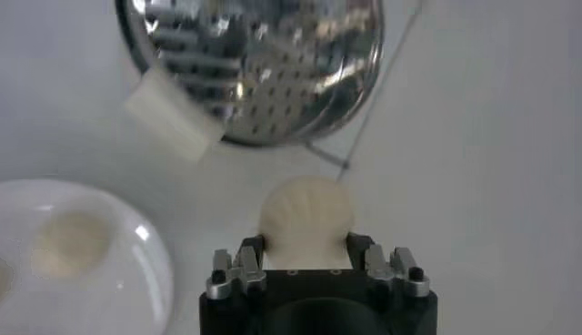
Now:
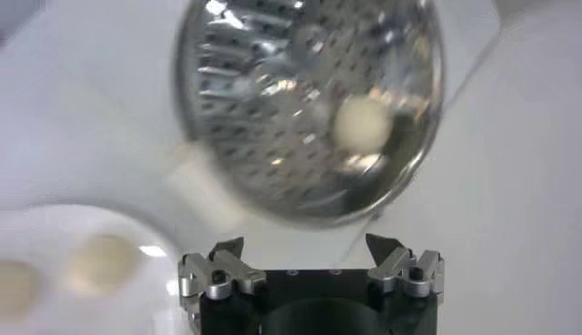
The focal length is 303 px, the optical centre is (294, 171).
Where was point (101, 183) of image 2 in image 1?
[63, 158]
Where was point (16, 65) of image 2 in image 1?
out of view
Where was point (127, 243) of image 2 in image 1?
[98, 219]
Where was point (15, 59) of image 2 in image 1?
out of view
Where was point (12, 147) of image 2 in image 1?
out of view
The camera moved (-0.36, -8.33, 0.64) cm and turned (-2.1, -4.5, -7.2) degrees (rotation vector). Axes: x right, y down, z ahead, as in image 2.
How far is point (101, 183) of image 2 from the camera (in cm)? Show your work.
In image 1: (63, 158)
Lens distortion: small
Corrected for the turn = (63, 158) rotated by (2.1, 4.5, 7.2) degrees = (102, 122)
Parallax in y = 122 − 183 = -61 px
Pixels from centre = 122 − 171 = -49 px
Depth = (focal length × move down − pixels from centre × move ahead) ÷ parallax = (303 × (-8.33) − (-49) × 0.64) ÷ (-61) = (-2523.99 − (-31.36)) ÷ (-61) = -2492.63 ÷ (-61) = 40.9 cm
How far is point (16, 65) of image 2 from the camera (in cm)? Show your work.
In image 1: out of view, so can't triangulate
Depth by eye ≈ 36.0 cm
